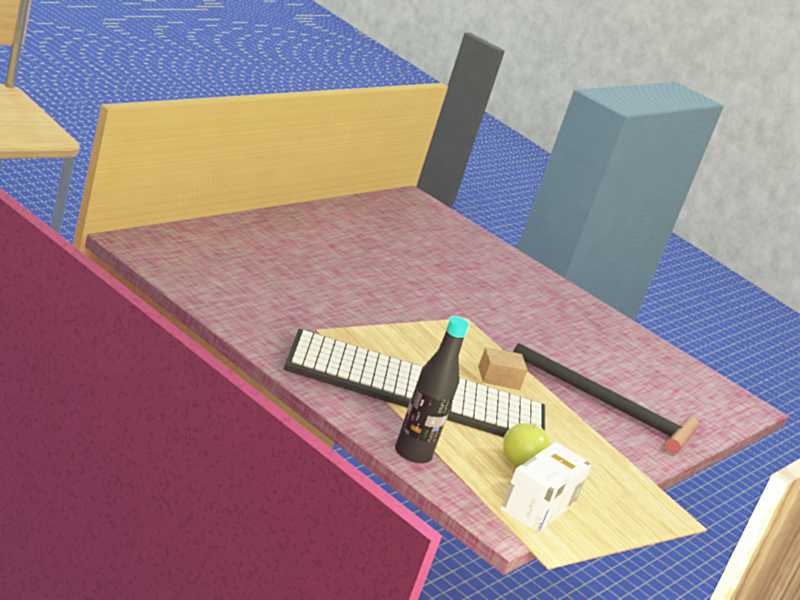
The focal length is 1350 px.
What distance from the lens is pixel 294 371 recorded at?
2148 millimetres

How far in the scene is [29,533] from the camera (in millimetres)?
2196

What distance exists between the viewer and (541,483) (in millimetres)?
1929

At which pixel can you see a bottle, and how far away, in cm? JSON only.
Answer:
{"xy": [432, 397], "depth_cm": 197.8}

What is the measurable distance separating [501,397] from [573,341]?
36.8cm

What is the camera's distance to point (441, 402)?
6.504 feet

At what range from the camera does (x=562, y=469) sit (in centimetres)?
197.9

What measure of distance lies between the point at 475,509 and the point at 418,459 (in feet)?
0.398

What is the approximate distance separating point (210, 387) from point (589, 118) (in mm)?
1833

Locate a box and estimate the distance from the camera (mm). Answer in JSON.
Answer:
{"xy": [546, 486], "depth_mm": 1925}

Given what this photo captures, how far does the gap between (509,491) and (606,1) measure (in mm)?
4299

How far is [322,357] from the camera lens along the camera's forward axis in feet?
7.180

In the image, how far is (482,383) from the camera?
230.5 cm

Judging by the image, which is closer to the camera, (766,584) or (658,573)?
(766,584)

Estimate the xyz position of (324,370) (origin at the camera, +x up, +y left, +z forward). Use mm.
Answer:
(-112, 120, 2153)

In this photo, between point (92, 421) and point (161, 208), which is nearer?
point (92, 421)

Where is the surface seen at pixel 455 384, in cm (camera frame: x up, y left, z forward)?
(-12.3, -8.1, 198.0)

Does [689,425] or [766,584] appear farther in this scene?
[689,425]

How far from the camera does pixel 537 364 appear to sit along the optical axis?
2403 mm
